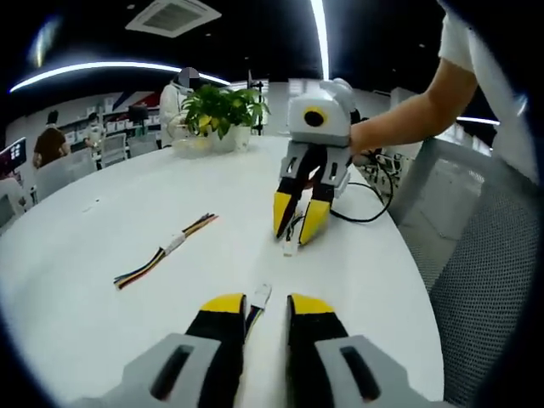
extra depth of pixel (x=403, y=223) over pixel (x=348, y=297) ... 12.5 centimeters
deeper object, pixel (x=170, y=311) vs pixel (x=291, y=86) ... Pixel (x=291, y=86)
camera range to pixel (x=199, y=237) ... 19.4 centimeters
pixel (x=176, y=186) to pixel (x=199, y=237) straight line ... 21.2 centimeters
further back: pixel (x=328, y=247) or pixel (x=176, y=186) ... Pixel (x=176, y=186)
